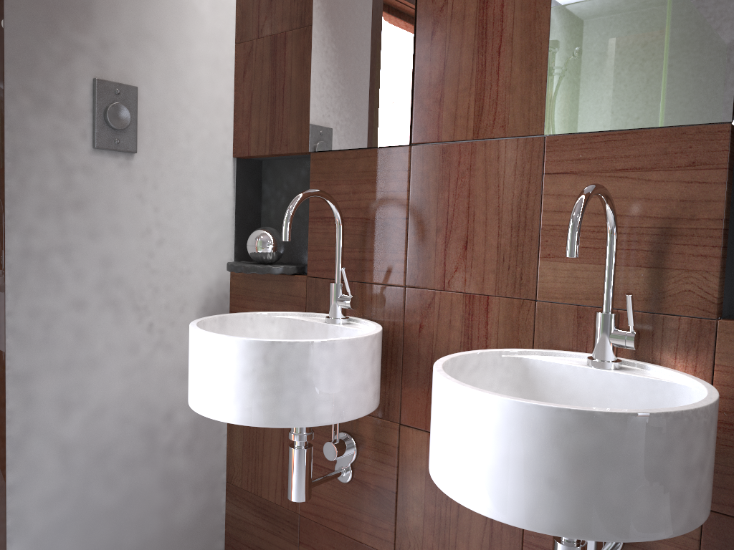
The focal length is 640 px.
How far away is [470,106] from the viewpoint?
4.32 ft

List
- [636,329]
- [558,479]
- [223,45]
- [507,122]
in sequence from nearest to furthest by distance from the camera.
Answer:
[558,479], [636,329], [507,122], [223,45]

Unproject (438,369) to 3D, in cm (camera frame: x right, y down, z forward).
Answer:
(11, 15, 99)

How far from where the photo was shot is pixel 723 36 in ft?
3.33

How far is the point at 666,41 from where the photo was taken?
1069 mm

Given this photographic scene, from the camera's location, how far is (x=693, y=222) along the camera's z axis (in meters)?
1.05

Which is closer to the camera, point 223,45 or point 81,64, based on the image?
point 81,64

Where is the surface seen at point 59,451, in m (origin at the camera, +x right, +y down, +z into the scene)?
(-0.72, 0.42, 1.50)

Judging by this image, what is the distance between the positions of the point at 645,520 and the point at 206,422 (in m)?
1.31

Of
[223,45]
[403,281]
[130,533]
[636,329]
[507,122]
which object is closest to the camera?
[636,329]

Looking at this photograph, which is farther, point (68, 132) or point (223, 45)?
point (223, 45)

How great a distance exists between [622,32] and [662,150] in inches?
8.8

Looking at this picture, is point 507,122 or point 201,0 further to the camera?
point 201,0

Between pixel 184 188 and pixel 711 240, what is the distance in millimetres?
1258

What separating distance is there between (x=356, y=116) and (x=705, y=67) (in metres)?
0.75

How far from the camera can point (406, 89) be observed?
4.64ft

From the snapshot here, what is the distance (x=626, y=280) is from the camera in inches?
44.3

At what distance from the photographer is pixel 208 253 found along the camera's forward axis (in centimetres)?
178

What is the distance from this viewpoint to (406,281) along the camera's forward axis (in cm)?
144

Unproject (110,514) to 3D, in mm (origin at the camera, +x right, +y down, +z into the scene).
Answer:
(-649, 607, 1609)

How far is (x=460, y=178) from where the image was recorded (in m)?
1.34

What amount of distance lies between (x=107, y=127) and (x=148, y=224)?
257 millimetres

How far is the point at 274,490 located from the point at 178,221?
78cm
